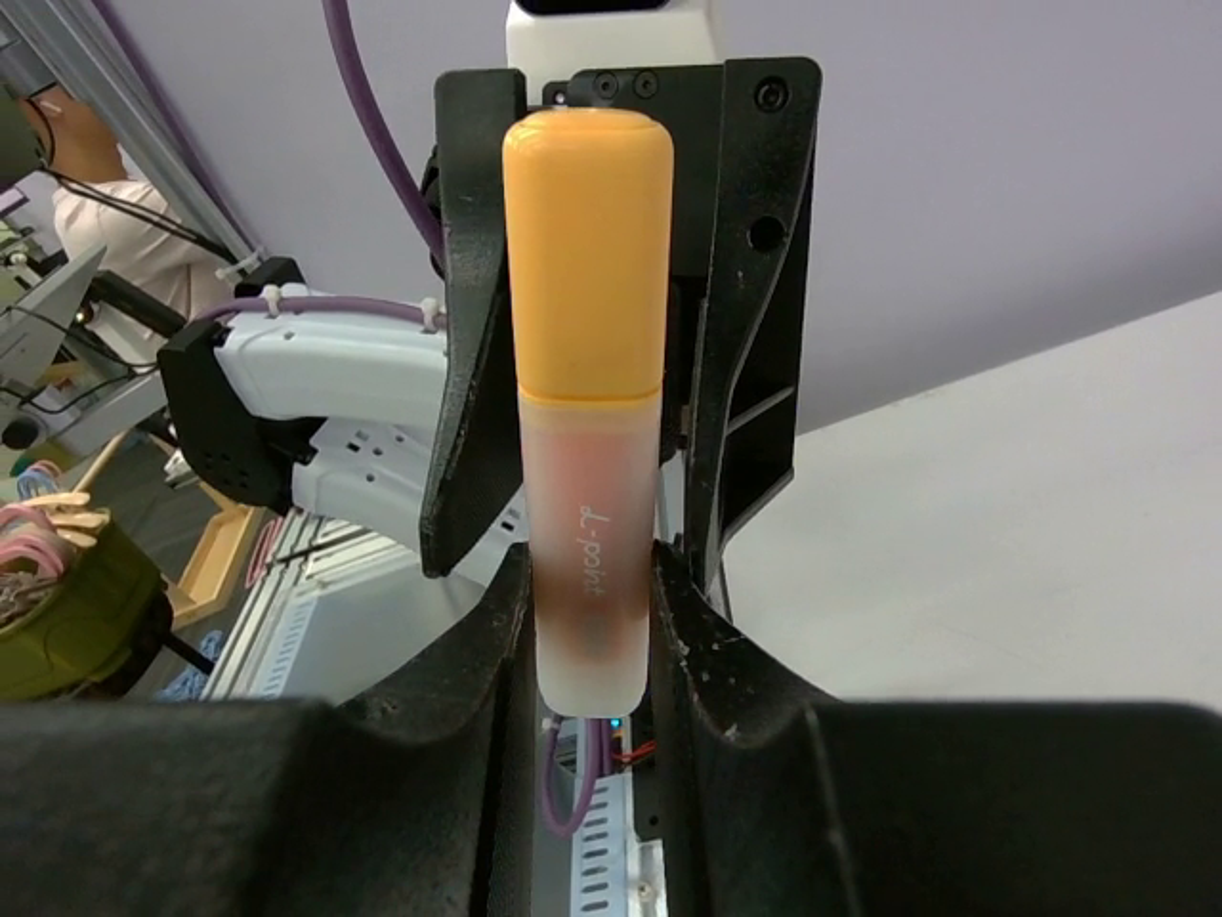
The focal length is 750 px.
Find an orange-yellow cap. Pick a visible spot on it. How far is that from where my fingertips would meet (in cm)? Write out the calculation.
Where the fingertips would meet: at (598, 565), depth ≈ 14.9 cm
Orange-yellow cap: at (587, 170), depth ≈ 9.4 cm
Forward = object depth - fingertip depth = 9.4 - 14.9 = -5.5 cm
Right of the fingertips ≈ -0.1 cm
Down from the fingertips ≈ -5.7 cm
Distance = √(forward² + right² + down²) = √((-5.5)² + (-0.1)² + (-5.7)²) = 7.9 cm
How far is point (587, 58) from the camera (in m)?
0.184
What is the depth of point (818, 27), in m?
0.551
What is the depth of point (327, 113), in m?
0.592
